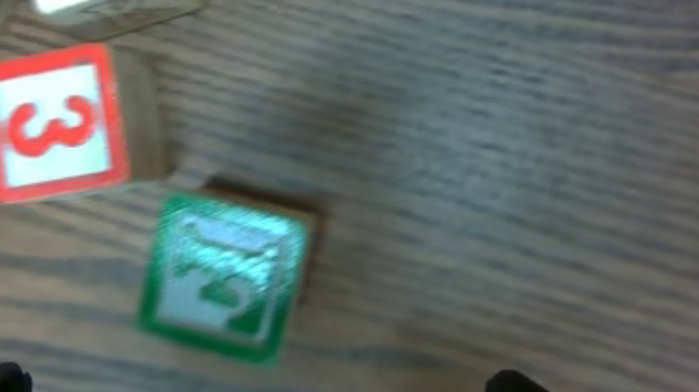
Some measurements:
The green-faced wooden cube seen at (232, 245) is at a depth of 12.1 centimetres.
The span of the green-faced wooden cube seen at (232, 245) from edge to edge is 3.0 centimetres.
